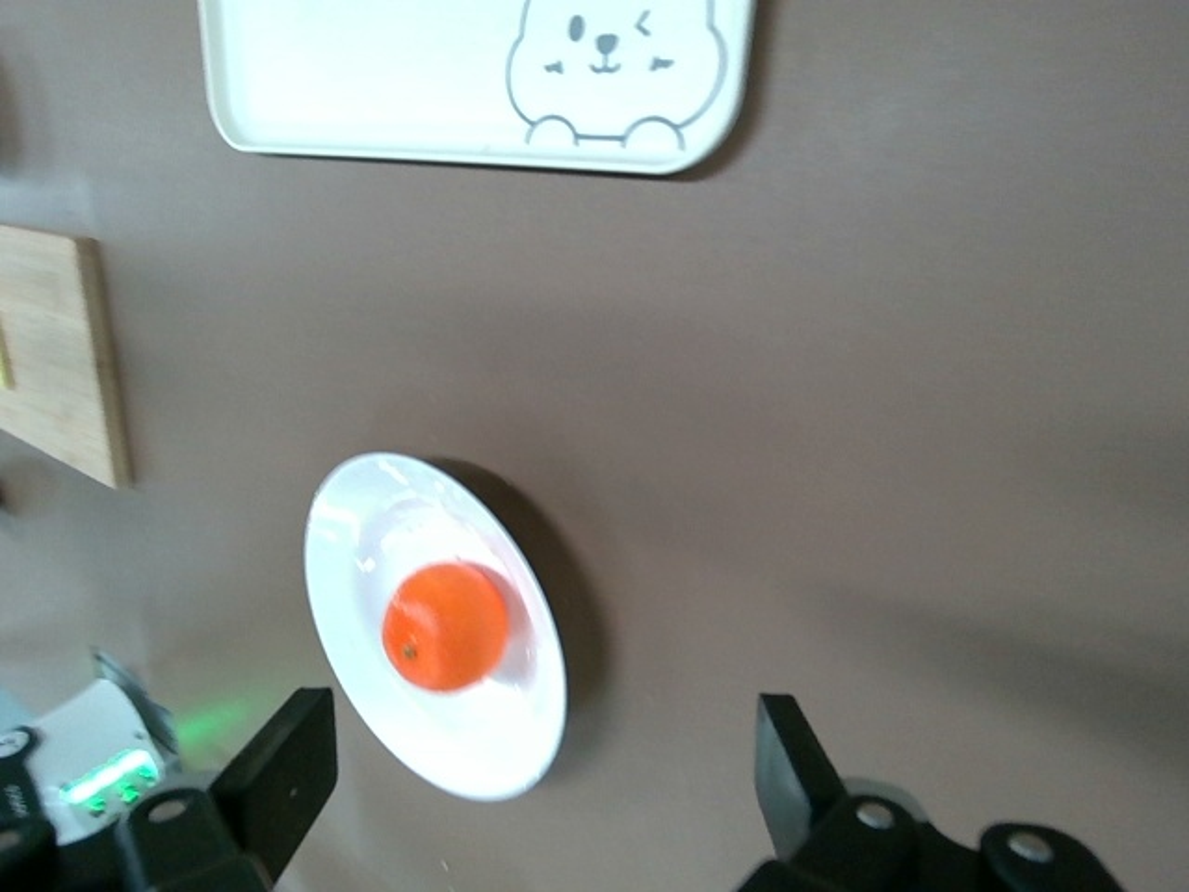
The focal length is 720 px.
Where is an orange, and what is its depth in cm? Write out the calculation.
Location: (448, 614)
Endpoints: (445, 564), (445, 690)
Size in pixels = 690 - 564 = 126 px
Real size ~ 7.0 cm
Depth = focal length * real size / size in pixels = 720 * 7.0 / 126 = 40.0 cm
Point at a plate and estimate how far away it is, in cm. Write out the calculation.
Location: (391, 515)
Endpoints: (348, 463), (524, 790)
Size in pixels = sqrt((524 - 348)**2 + (790 - 463)**2) = 371 px
Real size ~ 22.4 cm
Depth = focal length * real size / size in pixels = 720 * 22.4 / 371 = 43.5 cm
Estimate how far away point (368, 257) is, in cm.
43.9
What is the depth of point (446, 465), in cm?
44.5
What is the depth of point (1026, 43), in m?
0.235
